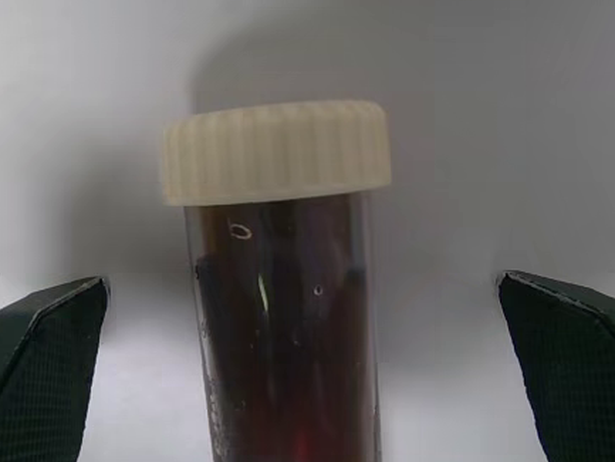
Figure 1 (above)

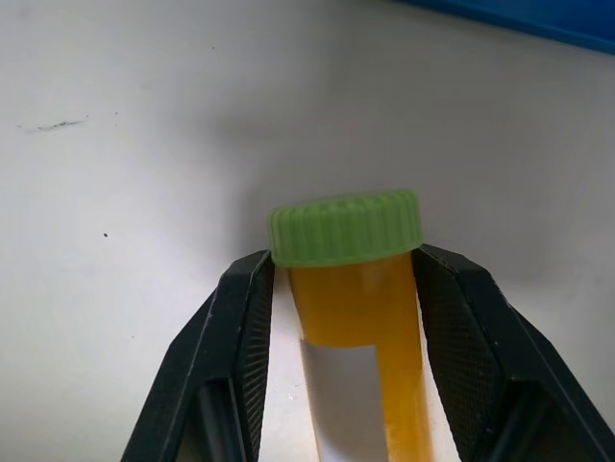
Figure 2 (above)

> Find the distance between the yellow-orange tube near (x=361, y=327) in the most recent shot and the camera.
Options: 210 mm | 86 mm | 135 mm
86 mm
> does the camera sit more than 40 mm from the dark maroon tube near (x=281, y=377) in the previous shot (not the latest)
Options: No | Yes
Yes
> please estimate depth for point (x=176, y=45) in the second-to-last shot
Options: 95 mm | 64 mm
95 mm
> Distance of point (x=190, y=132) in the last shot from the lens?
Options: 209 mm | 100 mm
100 mm
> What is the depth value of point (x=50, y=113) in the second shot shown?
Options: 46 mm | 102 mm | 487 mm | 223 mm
102 mm
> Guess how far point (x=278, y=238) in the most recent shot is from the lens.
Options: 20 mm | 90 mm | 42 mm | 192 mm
90 mm
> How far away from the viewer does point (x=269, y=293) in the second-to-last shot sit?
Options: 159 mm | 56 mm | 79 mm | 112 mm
79 mm
